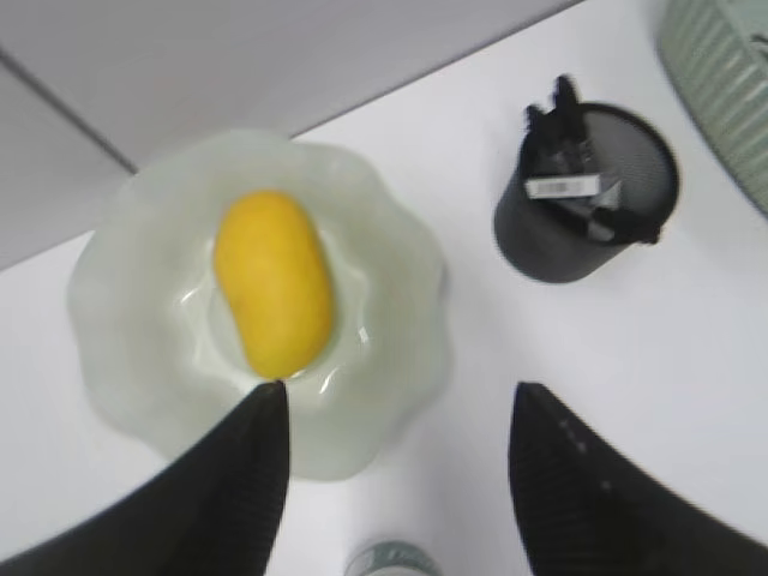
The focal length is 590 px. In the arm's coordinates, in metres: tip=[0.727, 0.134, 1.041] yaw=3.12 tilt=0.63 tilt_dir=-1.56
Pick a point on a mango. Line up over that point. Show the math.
Mango: pixel (270, 269)
Where the gripper would land: (398, 429)
Error right in the image ≈ -0.073 m
Error up in the image ≈ 0.088 m
Image right, in the arm's axes = (cos(yaw), sin(yaw)) = (cos(3.12), sin(3.12)) = (-1.000, 0.022)
Image up, in the arm's axes = (-sin(yaw), cos(yaw)) = (-0.022, -1.000)
Move = error right * image right + error up * image up = -0.073 * (-1.000, 0.022) + 0.088 * (-0.022, -1.000) = (0.071, -0.090) m
New position = tip + move = (0.727, 0.134) + (0.071, -0.090) = (0.798, 0.044) m
Distance to move = sqrt(0.071^2 + (-0.090)^2) = 0.115 m
Lined up before moving (within 0.02 m)? 0.115 >= 0.02, so no
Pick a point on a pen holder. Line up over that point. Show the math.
Pen holder: pixel (553, 252)
Where the gripper would land: (398, 429)
Error right in the image ≈ 0.087 m
Error up in the image ≈ 0.097 m
Image right, in the arm's axes = (cos(yaw), sin(yaw)) = (cos(3.12), sin(3.12)) = (-1.000, 0.022)
Image up, in the arm's axes = (-sin(yaw), cos(yaw)) = (-0.022, -1.000)
Move = error right * image right + error up * image up = 0.087 * (-1.000, 0.022) + 0.097 * (-0.022, -1.000) = (-0.089, -0.095) m
New position = tip + move = (0.727, 0.134) + (-0.089, -0.095) = (0.638, 0.039) m
Distance to move = sqrt((-0.089)^2 + (-0.095)^2) = 0.130 m
Lined up before moving (within 0.02 m)? 0.130 >= 0.02, so no
